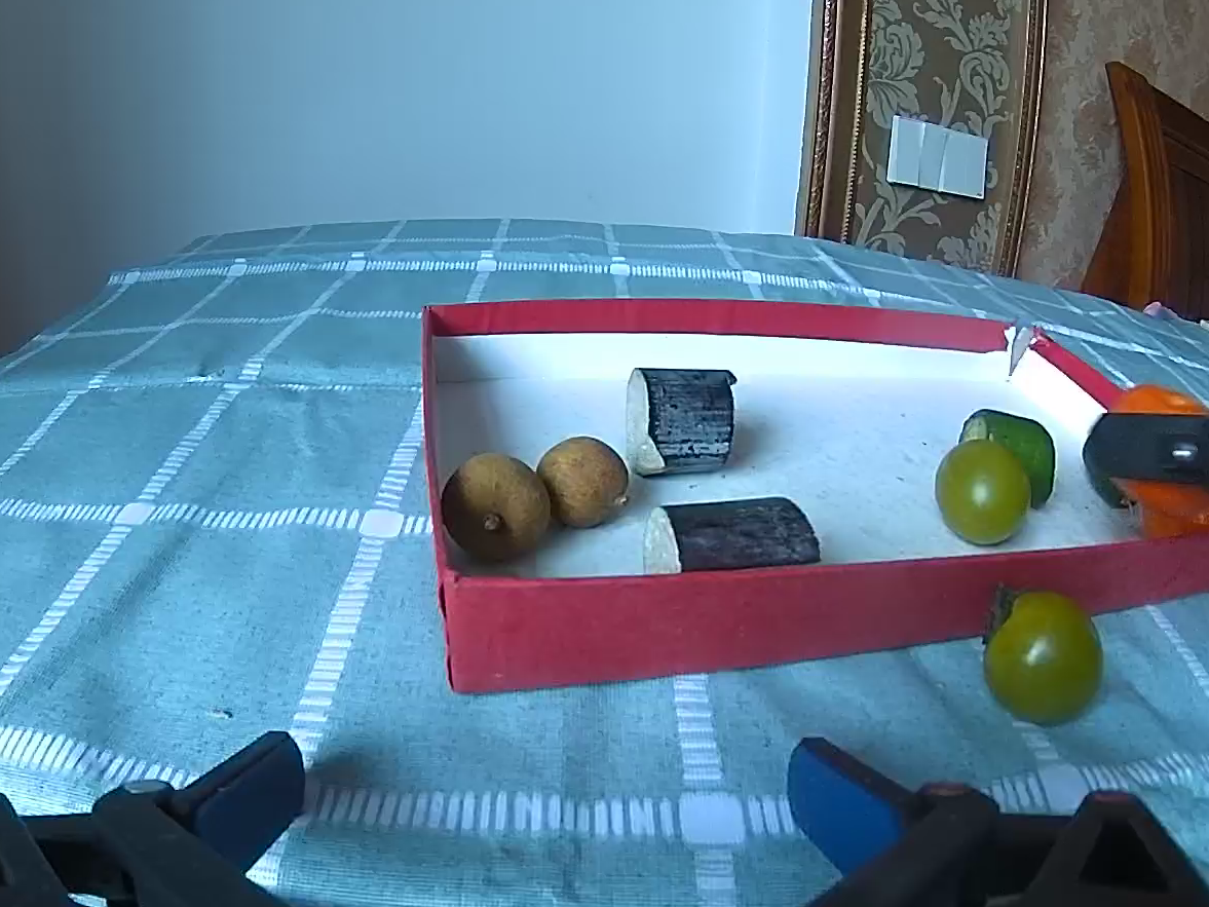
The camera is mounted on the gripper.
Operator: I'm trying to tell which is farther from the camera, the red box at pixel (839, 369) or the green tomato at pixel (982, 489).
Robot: The red box.
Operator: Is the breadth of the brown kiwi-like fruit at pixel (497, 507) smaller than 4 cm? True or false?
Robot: True.
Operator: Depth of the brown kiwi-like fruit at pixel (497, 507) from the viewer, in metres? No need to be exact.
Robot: 0.19 m.
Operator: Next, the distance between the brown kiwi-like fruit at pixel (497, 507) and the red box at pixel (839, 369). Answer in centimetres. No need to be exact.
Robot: 21 cm.
